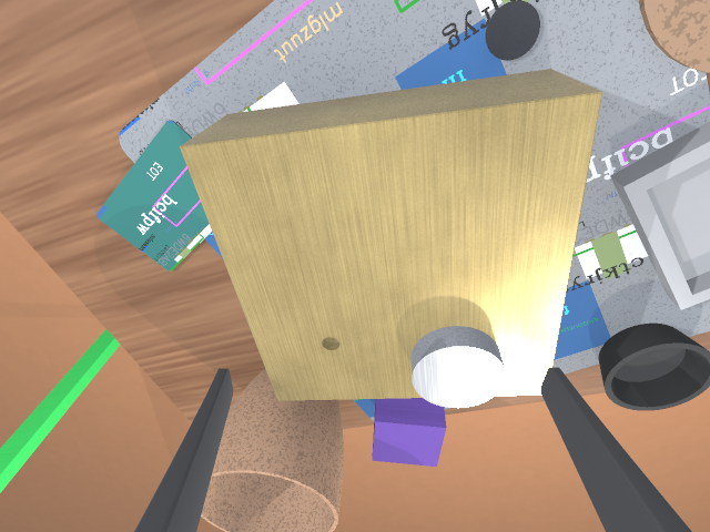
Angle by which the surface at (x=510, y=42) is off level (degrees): 0
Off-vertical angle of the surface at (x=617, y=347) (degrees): 14
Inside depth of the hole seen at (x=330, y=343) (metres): 0.005
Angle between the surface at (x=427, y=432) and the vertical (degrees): 90
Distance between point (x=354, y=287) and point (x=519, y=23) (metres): 0.133
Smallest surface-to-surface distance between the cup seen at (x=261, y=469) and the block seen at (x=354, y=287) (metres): 0.013
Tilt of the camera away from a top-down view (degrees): 34
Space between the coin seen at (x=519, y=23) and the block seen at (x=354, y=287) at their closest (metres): 0.006
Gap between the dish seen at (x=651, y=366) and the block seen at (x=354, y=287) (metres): 0.051
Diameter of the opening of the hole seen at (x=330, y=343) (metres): 0.010
